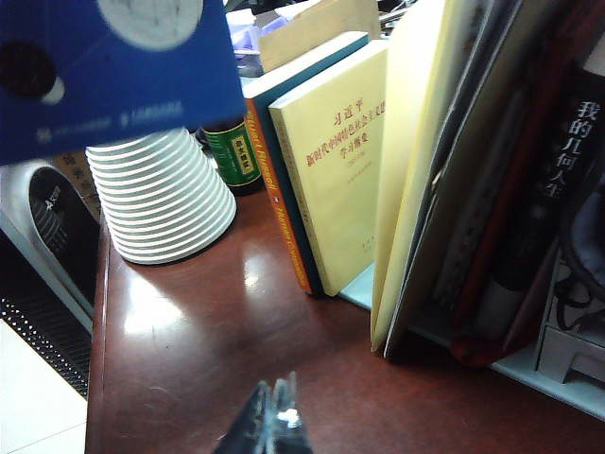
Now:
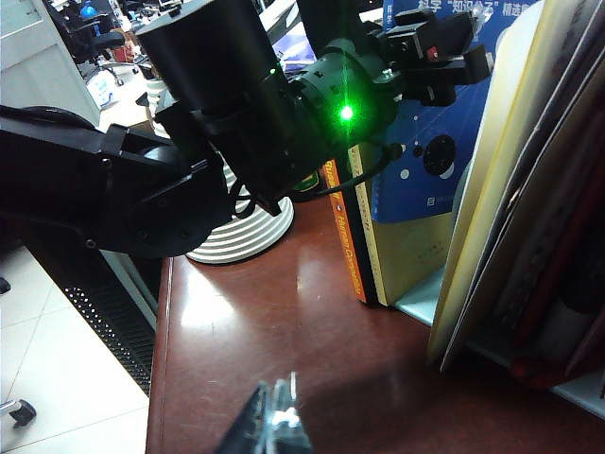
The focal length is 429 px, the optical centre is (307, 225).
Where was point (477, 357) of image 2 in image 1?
[420, 340]
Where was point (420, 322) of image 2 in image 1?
[365, 309]
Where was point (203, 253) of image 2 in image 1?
[141, 254]
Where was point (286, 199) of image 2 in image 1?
[228, 192]
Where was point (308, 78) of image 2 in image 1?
moved
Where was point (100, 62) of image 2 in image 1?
hidden
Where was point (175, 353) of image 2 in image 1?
[113, 361]
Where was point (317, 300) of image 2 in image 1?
[262, 294]
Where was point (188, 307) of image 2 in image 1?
[127, 312]
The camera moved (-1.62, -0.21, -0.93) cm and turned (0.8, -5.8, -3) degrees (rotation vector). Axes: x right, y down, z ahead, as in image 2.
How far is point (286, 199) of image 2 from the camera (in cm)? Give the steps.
Match in image 1: (228, 192)
Lens distortion: small
Without the rotation = (228, 192) rotated by (-0.8, 5.8, 3) degrees = (274, 196)
Parallax in x = 274 - 286 = -12 px
Pixels from centre = 274 - 307 = -33 px
Depth = (focal length * move right - pixels from centre * move ahead) / parallax = (429 * (-1.62) - (-33) * (-0.93)) / (-12) = (-694.98 - 30.69) / (-12) = -725.67 / (-12) = 60.5 cm
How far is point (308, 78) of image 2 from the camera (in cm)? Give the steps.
Match in image 1: it moved, so can't triangulate
Depth: about 24.9 cm
